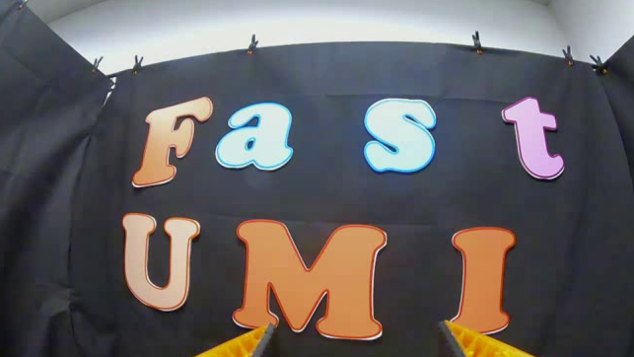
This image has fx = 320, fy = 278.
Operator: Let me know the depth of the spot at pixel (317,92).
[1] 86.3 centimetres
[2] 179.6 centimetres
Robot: 1
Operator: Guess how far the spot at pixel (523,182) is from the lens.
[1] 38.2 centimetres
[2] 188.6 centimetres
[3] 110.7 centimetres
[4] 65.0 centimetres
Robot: 4
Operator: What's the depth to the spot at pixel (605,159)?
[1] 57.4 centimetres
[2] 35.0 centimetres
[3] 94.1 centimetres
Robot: 1
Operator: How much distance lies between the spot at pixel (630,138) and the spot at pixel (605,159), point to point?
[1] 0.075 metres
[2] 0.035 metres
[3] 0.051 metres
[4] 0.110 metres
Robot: 4
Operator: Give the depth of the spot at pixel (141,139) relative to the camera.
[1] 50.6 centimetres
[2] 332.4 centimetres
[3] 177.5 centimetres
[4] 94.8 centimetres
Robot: 4
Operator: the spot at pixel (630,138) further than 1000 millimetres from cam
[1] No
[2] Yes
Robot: 1
